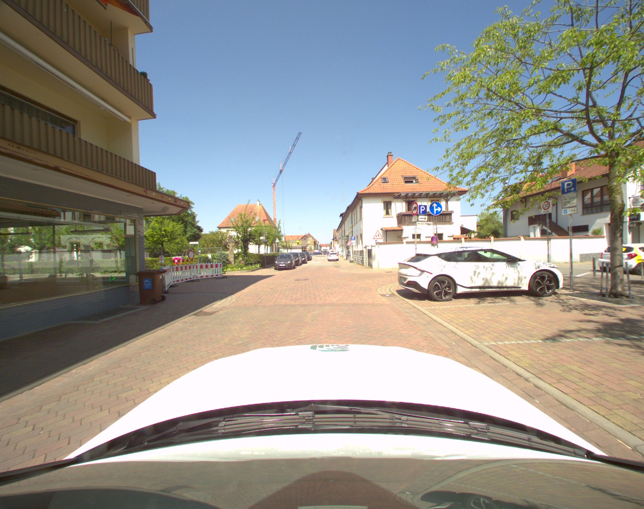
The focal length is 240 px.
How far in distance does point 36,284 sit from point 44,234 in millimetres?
22812

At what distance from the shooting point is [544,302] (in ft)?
20.4

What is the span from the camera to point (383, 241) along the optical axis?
2277 cm

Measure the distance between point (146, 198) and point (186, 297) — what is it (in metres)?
3.71

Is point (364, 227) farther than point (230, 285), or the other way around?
point (364, 227)

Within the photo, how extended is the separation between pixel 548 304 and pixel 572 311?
0.69 metres

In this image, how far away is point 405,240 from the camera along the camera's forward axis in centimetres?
1857

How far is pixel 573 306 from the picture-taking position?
566cm

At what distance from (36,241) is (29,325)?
25.4 metres

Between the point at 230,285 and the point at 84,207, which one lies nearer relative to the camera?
the point at 84,207

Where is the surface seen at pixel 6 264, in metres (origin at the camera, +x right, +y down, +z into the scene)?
(-11.80, 0.42, 8.90)

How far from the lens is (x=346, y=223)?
138ft

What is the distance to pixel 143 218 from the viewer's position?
8.23m

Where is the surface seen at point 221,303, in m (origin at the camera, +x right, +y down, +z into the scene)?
(-3.37, 1.60, 7.76)

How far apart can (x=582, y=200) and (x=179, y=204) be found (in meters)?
31.5

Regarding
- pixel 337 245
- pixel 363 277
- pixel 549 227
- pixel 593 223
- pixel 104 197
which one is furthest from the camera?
pixel 337 245

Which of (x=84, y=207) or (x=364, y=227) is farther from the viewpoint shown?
(x=364, y=227)

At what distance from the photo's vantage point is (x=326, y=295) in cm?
857

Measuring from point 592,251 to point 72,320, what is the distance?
100 ft

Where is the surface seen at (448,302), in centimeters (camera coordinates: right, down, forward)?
(342, 136, 674)

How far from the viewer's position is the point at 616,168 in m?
5.67

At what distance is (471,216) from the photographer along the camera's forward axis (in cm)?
4529

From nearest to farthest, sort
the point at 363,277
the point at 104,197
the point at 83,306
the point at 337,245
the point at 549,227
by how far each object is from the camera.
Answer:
the point at 83,306 < the point at 104,197 < the point at 363,277 < the point at 549,227 < the point at 337,245
